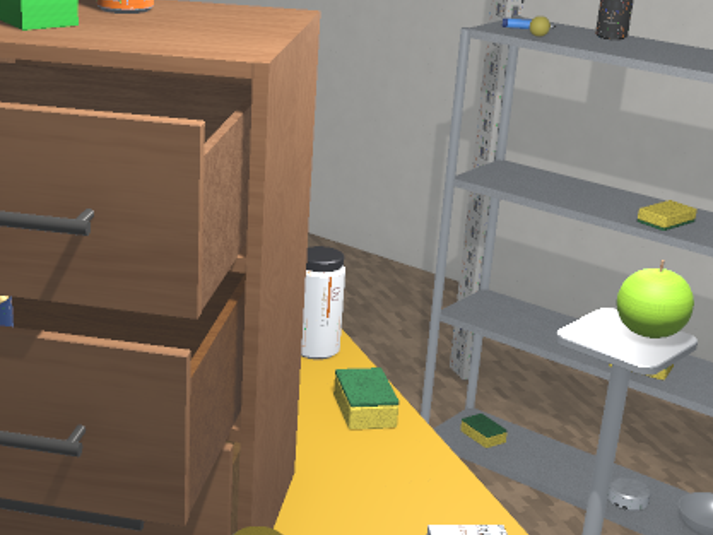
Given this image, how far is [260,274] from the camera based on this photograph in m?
1.06

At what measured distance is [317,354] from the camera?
1.66 m

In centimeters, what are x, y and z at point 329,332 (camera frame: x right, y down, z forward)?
(-3.6, 8.6, 165.4)

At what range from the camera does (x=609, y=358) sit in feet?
3.37

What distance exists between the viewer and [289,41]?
42.17 inches

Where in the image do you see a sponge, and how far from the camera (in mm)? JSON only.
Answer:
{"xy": [366, 399], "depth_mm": 1494}

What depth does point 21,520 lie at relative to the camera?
1.18 meters

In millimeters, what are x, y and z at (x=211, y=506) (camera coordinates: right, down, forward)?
(-133, 220, 1136)

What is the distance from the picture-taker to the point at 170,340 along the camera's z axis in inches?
46.24

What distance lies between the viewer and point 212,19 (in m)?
1.15

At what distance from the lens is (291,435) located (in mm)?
1339
